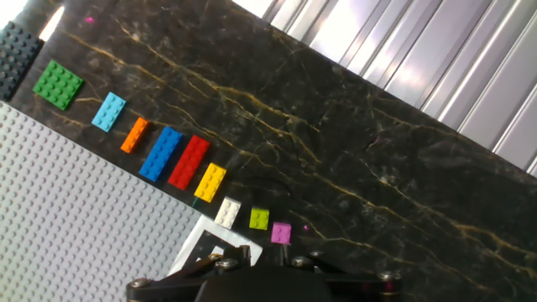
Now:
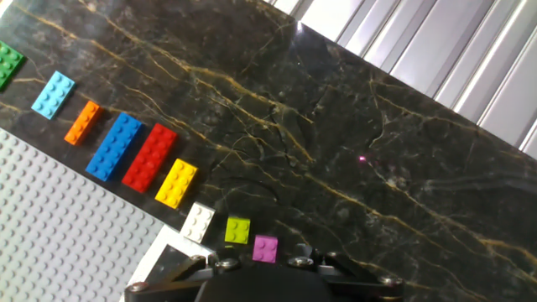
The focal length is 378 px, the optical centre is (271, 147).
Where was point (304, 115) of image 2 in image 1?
[313, 125]
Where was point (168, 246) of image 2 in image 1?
[205, 231]
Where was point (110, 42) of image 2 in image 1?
[152, 67]
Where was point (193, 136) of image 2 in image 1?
[222, 143]
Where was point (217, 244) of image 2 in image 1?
[244, 230]
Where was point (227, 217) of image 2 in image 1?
[251, 209]
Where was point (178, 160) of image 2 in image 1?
[211, 164]
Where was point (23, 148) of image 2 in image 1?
[87, 155]
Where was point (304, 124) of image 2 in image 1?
[312, 133]
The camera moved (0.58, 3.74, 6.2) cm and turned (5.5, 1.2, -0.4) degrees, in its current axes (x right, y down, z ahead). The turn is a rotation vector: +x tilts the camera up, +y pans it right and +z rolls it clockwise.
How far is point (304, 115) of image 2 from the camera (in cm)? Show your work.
Match in image 1: (313, 125)
Lens distortion: small
Without the rotation = (313, 125) rotated by (-5.5, -1.2, 0.4) degrees = (305, 162)
Shift in y = 162 - 115 = 47 px
Pixels from centre = 162 - 147 = 15 px
Depth = (focal length · move down - pixels from centre · move ahead) / shift = (378 · 3.74 - 15 · 6.2) / 47 = (1413.72 - 93) / 47 = 1320.72 / 47 = 28.1 cm
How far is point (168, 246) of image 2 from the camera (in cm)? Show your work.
Match in image 1: (205, 231)
Lens distortion: small
Without the rotation = (205, 231) rotated by (-5.5, -1.2, 0.4) degrees = (194, 270)
Shift in x = 194 - 168 = 26 px
Pixels from centre = 194 - 271 = -77 px
Depth = (focal length · move right - pixels from centre · move ahead) / shift = (378 · 0.58 - (-77) · 6.2) / 26 = (219.24 - (-477.4)) / 26 = 696.64 / 26 = 26.8 cm
